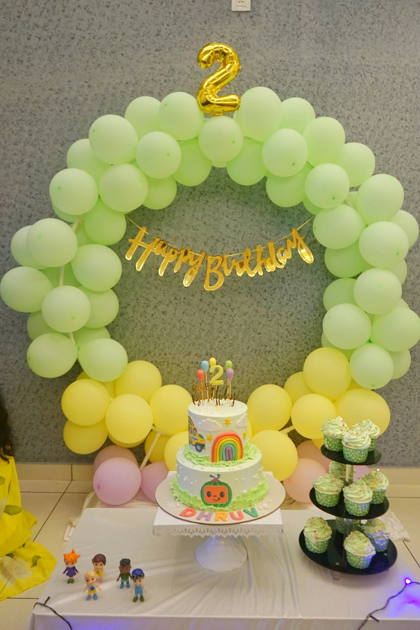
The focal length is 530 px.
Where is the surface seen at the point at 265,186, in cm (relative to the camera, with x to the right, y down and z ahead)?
(31, -71, 293)

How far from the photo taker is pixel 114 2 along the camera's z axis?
284cm

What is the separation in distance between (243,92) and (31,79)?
1157mm

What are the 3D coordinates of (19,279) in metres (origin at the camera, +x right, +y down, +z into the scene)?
(-0.90, -0.17, 2.51)

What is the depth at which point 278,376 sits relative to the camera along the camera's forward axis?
3.06 metres

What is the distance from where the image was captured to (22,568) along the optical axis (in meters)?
2.33

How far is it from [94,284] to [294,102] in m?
1.31

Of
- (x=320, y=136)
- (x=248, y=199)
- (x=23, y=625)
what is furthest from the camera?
(x=248, y=199)

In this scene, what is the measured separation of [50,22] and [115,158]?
1.02 m

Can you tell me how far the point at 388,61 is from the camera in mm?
2865

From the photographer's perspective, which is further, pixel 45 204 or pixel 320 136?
pixel 45 204

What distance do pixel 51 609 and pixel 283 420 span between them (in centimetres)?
142

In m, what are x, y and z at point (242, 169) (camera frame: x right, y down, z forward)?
(0.16, -0.72, 2.62)

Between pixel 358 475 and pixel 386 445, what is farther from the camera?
pixel 386 445

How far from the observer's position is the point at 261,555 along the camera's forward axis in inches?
80.4

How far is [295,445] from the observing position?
299 cm

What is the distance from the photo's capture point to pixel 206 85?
2.50 metres

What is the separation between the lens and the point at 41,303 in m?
2.59

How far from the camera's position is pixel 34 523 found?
2721 millimetres

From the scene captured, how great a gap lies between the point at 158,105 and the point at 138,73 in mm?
446

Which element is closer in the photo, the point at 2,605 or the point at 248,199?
the point at 2,605

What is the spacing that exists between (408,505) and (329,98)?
2266 mm

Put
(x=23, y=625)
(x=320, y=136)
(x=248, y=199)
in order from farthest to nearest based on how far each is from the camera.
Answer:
(x=248, y=199) > (x=320, y=136) > (x=23, y=625)
